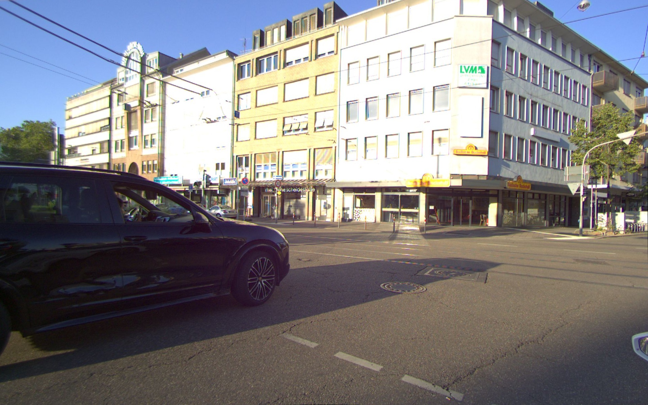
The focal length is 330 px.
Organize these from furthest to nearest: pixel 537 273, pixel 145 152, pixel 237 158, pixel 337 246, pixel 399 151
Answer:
pixel 145 152
pixel 237 158
pixel 399 151
pixel 337 246
pixel 537 273

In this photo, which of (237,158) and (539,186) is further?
(237,158)

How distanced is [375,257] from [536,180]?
2423 centimetres

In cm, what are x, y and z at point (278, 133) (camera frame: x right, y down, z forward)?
(-461, -660, 3201)

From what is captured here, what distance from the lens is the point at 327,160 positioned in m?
29.1

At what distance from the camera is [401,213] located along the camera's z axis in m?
29.1

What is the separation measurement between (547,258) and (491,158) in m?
15.7

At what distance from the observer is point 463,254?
9.67m

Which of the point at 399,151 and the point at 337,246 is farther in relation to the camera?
the point at 399,151

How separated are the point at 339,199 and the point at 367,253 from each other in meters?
18.9

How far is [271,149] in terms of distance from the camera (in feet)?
107

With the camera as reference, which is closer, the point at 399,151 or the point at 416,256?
the point at 416,256

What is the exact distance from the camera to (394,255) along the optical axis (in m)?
9.27

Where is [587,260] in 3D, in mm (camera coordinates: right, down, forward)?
(7544, 1526, 9590)

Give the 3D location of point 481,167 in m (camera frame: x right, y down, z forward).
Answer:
(10.78, -2.48, 23.07)

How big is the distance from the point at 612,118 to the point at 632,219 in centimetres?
1046

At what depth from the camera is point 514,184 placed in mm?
22247

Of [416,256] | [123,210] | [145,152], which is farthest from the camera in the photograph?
[145,152]

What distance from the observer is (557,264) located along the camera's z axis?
8.52m

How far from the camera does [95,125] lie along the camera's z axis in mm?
52721

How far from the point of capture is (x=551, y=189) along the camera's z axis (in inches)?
1000

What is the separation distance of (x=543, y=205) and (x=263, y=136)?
26.0 metres

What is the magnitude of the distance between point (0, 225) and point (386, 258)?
24.2ft
